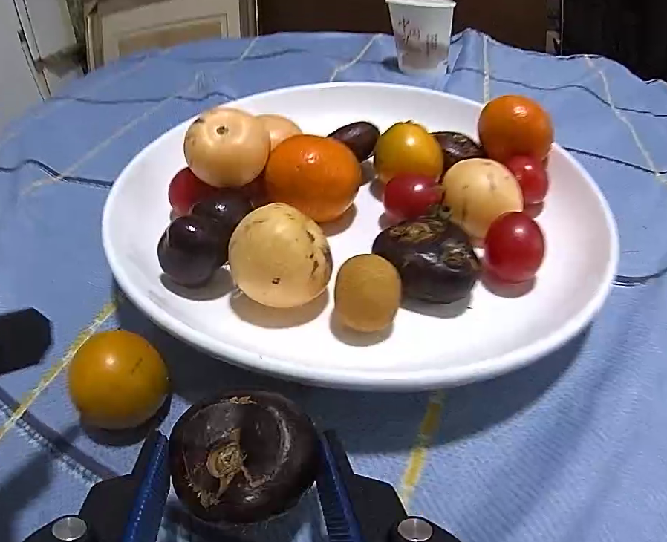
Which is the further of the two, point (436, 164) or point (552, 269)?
point (436, 164)

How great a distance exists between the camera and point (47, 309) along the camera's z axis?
20.5 centimetres

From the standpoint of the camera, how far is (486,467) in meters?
0.142

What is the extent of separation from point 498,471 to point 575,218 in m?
0.139

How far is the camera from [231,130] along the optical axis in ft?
0.673

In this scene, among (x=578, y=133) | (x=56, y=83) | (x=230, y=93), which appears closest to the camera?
(x=578, y=133)

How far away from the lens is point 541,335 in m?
0.146

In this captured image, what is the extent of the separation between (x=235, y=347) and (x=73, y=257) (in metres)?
0.162

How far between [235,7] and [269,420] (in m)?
1.385

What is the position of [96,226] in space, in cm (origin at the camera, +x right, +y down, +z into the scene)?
(-14.8, -3.2, 26.2)

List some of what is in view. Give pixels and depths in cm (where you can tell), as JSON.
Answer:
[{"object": "dark water chestnut", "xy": [242, 454]}, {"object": "white plate", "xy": [569, 283], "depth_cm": 18.3}]

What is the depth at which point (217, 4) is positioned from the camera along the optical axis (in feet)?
3.919

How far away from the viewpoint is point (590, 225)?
0.203 m

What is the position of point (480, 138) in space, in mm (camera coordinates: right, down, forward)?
(89, -79, 256)

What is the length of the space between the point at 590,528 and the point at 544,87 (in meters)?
0.459

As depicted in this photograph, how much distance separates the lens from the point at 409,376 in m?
0.128

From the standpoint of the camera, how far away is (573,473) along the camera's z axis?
133mm

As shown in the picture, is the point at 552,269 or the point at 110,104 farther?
the point at 110,104
